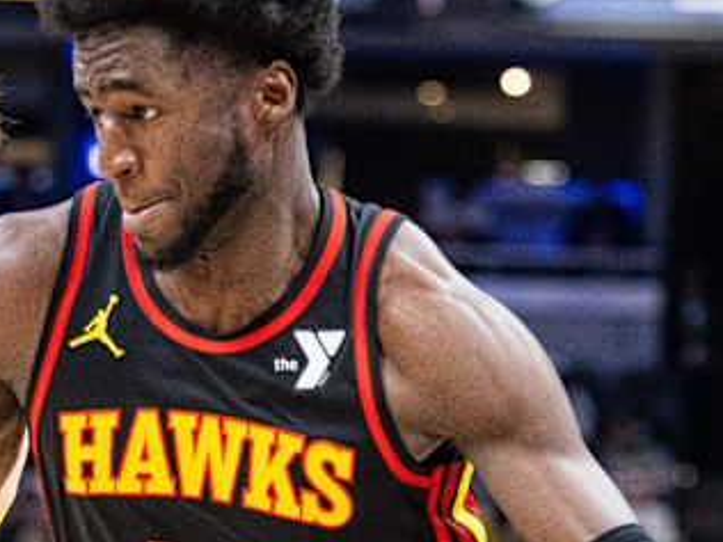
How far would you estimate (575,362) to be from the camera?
14884 millimetres

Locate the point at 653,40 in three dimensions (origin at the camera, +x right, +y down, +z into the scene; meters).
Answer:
(2.03, -1.61, 13.93)

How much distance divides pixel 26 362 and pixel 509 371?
2.64ft

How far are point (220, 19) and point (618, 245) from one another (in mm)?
12698

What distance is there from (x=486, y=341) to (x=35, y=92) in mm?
13483

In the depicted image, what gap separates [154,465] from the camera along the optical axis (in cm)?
320

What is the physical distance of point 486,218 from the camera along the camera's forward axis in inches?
606

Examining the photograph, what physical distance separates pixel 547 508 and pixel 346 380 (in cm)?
37

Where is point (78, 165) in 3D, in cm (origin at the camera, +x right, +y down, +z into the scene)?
(-216, -80, 1512)

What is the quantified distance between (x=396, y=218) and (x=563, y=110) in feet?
43.2

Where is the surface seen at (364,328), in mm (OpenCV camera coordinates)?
(5, 92, 3188)

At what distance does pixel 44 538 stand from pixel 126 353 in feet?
28.3

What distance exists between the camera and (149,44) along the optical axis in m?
3.11

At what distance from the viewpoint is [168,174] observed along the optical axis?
3114mm

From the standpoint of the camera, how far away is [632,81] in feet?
53.7

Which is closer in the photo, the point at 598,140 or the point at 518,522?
the point at 518,522

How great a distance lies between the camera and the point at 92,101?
3145 mm

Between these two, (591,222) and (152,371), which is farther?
(591,222)

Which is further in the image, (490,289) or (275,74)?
(490,289)

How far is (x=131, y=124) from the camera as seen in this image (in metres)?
3.12

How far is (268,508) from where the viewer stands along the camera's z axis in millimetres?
3167
